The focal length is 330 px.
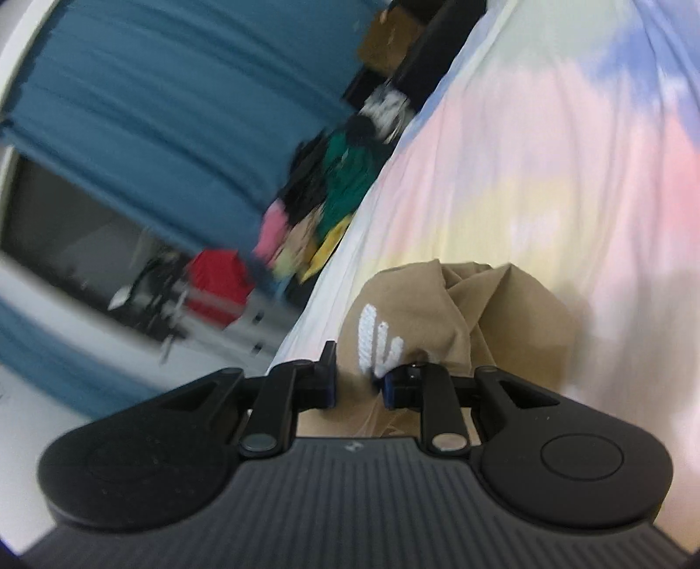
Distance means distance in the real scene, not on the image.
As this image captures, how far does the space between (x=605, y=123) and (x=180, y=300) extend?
1268mm

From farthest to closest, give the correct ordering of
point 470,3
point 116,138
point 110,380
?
point 110,380 > point 116,138 > point 470,3

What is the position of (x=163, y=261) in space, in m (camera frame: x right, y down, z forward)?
(-0.811, -0.043, 1.207)

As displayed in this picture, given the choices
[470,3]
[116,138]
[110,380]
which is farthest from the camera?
[110,380]

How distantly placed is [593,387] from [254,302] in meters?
1.398

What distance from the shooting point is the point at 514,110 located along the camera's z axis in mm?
327

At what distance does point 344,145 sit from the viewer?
108.3 centimetres

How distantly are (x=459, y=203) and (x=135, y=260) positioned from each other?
71.87 inches

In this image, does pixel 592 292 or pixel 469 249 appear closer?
pixel 592 292

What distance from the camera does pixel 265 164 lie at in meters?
1.439

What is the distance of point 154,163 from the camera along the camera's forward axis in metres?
1.246

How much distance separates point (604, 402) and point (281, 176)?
152.1cm

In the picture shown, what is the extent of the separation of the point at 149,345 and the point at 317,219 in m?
1.353

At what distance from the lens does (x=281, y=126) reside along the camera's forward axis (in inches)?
55.44

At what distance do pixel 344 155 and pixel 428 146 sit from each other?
690 mm

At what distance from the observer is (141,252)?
5.104 feet

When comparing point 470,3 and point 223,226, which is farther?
point 223,226

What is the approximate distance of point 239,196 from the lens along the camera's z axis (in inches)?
56.51

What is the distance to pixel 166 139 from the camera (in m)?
1.237

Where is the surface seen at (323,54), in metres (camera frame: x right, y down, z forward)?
(-0.157, -1.080, 1.360)

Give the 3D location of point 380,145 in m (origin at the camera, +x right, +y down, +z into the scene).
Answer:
(0.087, -0.430, 1.060)

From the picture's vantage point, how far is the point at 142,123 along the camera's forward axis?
1.166 meters

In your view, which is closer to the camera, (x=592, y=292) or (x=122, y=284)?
(x=592, y=292)
